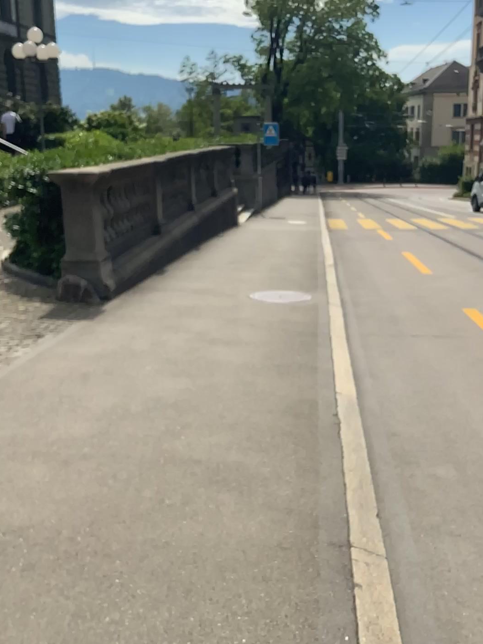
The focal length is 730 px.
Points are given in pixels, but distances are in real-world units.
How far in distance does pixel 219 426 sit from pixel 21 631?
1860 millimetres

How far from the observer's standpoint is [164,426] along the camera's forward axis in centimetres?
398

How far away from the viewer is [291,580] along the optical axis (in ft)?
8.37

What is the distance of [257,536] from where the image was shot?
2.86 meters

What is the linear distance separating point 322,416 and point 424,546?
138 centimetres

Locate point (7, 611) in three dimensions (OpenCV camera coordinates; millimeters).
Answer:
(-746, 926, 2368)

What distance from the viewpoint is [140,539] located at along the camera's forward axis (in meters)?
2.82

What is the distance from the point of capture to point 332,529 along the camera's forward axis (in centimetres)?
294

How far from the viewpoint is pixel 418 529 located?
3075mm

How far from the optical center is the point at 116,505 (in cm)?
309

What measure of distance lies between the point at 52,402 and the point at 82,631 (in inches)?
90.6

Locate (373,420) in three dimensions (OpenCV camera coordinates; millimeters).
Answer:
(771, 574, 4239)

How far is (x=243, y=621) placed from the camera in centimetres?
231

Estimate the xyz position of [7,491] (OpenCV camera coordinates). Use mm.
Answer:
(-1019, 742, 3227)

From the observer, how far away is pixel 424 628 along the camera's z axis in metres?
2.41
